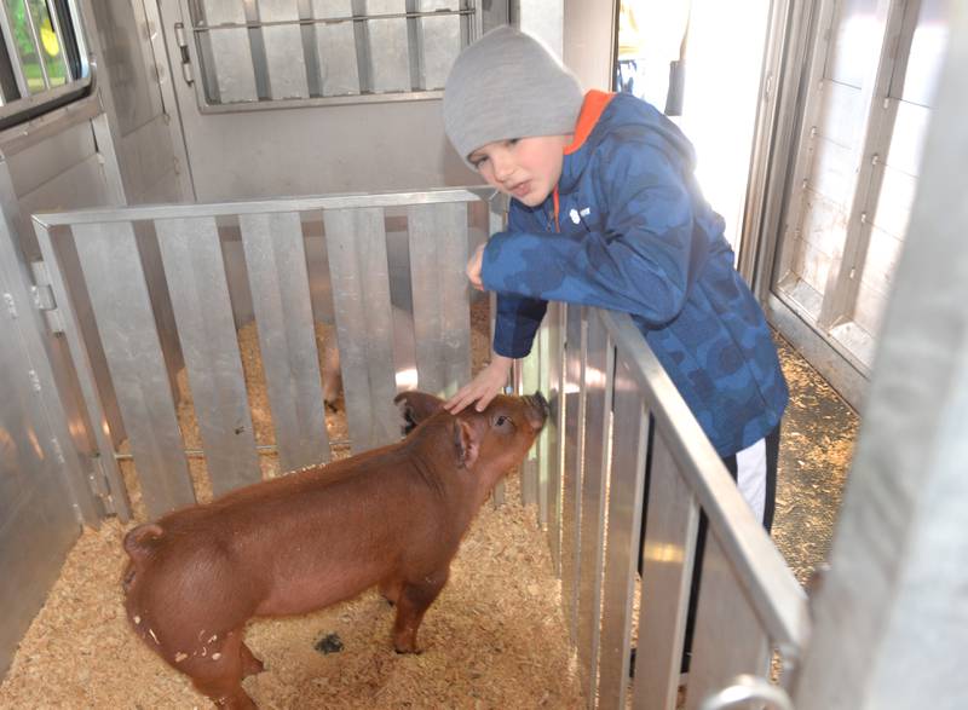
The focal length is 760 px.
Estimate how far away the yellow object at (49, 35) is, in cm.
294.1
